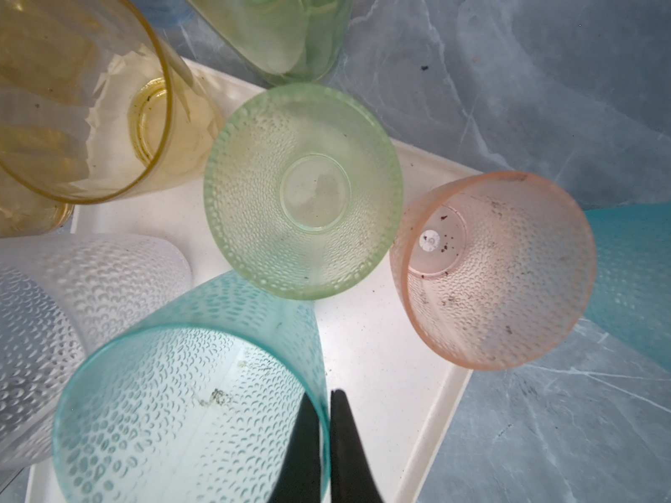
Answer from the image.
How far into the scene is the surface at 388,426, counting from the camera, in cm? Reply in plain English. Seen from the camera, the surface at 388,426 lies at a depth of 21.3 cm.
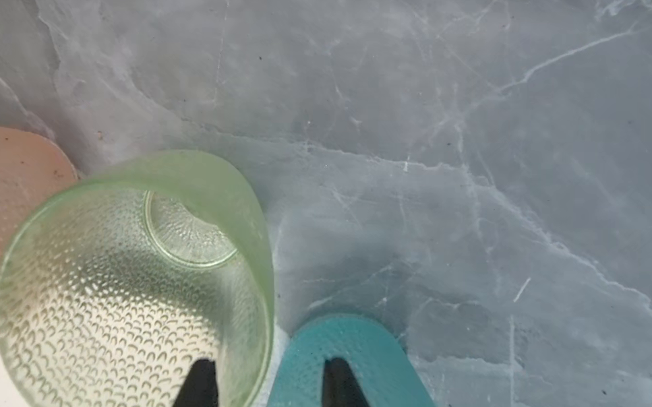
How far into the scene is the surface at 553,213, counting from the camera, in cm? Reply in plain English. Seen from the camera, the surface at 553,213 lies at a depth of 20.1 cm.
